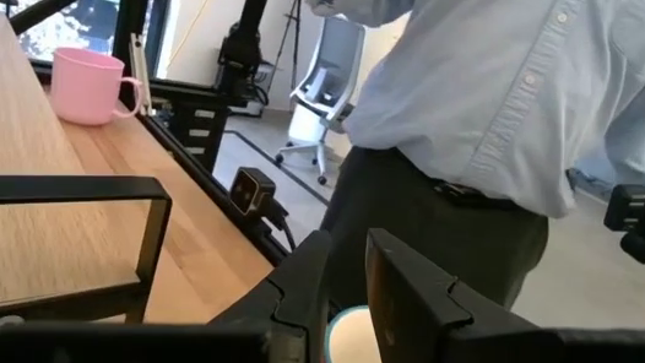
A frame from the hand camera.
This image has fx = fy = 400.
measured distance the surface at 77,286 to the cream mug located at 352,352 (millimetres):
136
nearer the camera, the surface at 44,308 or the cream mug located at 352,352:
surface at 44,308
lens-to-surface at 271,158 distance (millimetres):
3257
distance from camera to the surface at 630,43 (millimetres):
414
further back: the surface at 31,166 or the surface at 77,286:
surface at 31,166
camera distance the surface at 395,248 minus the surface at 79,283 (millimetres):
-28
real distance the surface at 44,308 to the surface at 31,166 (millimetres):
77
